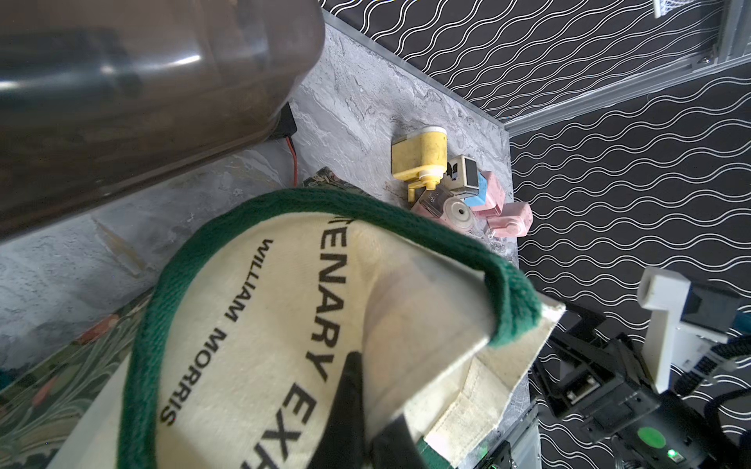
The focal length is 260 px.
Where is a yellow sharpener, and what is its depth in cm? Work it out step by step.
Location: (418, 150)
Opposite edges: (391, 164), (446, 164)
Span in the image = 446 − 391 = 55 px
Actual span ≈ 8.5 cm
Depth = focal length × actual span / span in the image = 260 × 8.5 / 55 = 40.2 cm
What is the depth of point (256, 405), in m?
0.101
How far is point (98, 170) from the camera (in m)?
0.095
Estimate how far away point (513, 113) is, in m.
0.733
